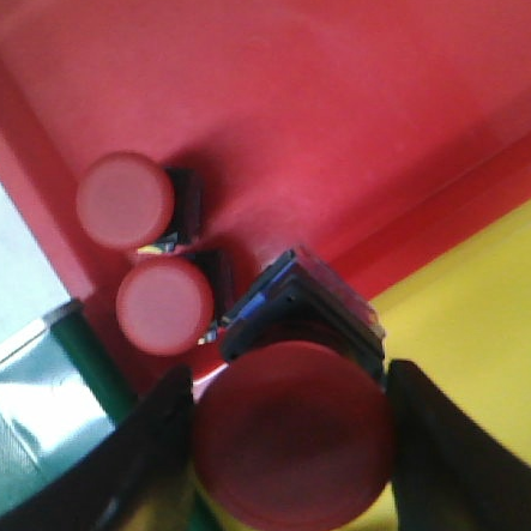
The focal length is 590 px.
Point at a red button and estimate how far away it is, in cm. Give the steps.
Position in the image: (295, 447)
Edge pixels: (224, 370), (363, 510)
Size in the image = √((363 - 224)² + (510 - 370)²) = 197 px
Physical size ≈ 3.3 cm
Depth = focal length × physical size / size in the image = 590 × 3.3 / 197 = 9.9 cm
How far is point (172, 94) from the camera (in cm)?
30.7
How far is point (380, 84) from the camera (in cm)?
29.8
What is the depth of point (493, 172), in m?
0.279
